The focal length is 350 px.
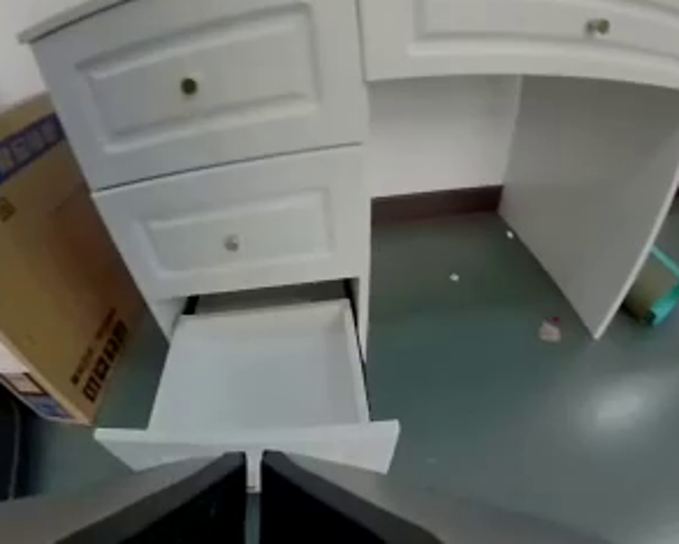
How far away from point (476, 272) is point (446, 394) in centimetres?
41.8

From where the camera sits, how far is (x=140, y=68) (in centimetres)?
32.4

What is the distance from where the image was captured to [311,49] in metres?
0.349

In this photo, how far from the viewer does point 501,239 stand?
1123 mm

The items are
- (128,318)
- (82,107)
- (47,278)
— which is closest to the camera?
(82,107)

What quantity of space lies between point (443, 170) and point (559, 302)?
1.739 feet

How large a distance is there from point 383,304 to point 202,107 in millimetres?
689

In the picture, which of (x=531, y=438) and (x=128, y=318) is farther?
(x=128, y=318)

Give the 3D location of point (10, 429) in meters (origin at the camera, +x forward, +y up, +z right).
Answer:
(0.514, -0.355, -0.708)

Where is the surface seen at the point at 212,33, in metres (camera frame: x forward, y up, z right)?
(0.318, 0.260, -0.125)

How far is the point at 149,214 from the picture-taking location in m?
0.439

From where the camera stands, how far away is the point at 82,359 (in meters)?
0.645

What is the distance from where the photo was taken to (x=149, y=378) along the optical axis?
75.7 centimetres

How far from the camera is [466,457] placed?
62.6 centimetres

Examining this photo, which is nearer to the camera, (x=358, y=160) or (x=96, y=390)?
(x=358, y=160)

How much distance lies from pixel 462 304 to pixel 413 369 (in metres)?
0.247

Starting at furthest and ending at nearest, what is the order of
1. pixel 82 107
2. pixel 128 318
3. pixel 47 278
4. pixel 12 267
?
pixel 128 318 > pixel 47 278 > pixel 12 267 > pixel 82 107

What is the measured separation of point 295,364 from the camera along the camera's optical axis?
62.3cm

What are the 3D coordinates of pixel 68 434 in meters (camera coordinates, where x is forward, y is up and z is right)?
(0.612, -0.387, -0.617)

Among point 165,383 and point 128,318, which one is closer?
point 165,383

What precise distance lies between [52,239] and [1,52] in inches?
26.13

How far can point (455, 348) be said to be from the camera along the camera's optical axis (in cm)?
81.9

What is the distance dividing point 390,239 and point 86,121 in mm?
936
